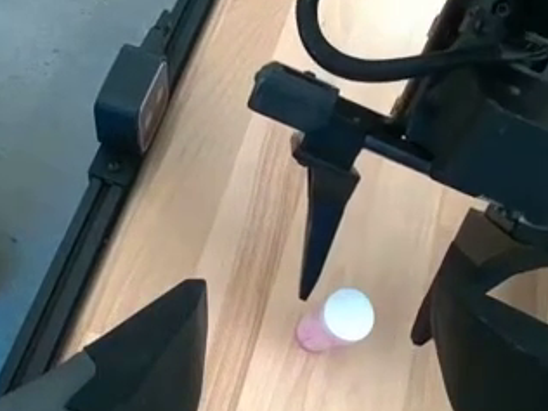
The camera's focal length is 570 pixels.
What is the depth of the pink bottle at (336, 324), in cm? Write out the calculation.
Actual size ≈ 2.2 cm
Edge pixels: (322, 307), (352, 342)
Apparent size = √((352 − 322)² + (342 − 307)²) = 46 px
Distance = focal length × actual size ÷ apparent size = 570 × 2.2 ÷ 46 = 27.3 cm
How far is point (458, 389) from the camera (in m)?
0.10
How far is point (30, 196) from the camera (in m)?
1.12
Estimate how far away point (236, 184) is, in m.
0.36
